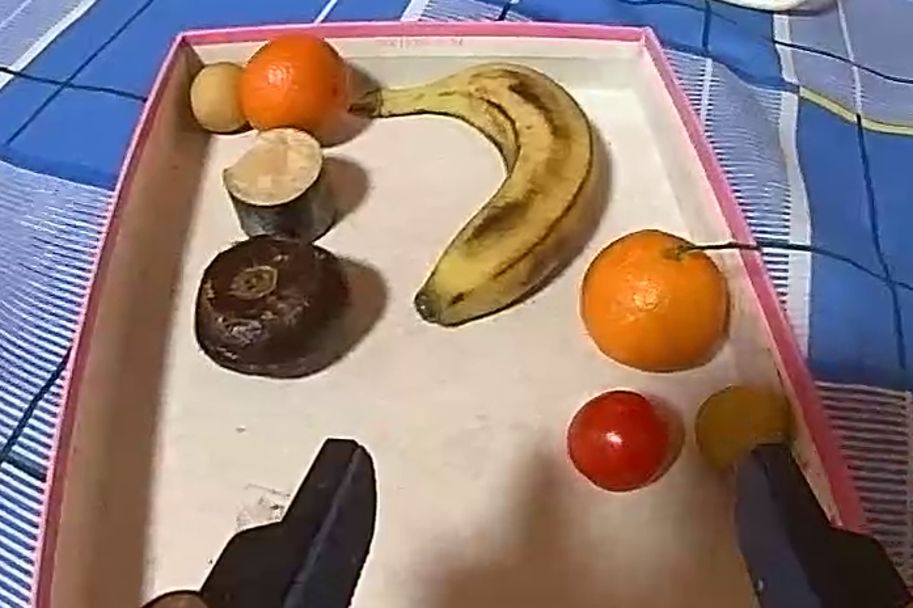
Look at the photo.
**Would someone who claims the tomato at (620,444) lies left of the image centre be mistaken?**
yes

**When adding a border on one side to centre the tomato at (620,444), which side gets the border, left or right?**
right

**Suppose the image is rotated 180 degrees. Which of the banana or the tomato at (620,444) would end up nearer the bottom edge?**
the banana

